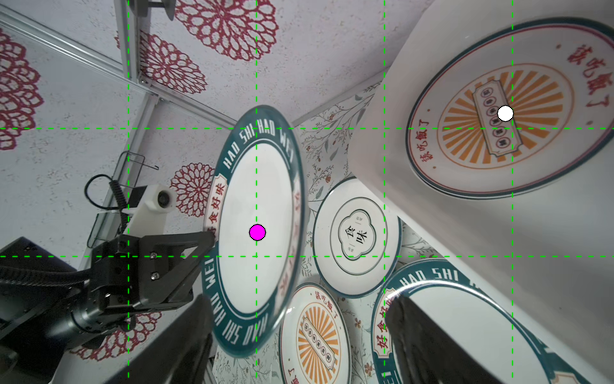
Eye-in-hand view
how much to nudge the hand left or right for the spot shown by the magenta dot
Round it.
4 cm left.
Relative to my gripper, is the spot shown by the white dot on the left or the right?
Right.
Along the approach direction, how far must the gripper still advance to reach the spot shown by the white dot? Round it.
18 cm.
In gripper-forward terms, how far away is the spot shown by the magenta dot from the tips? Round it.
10 cm.
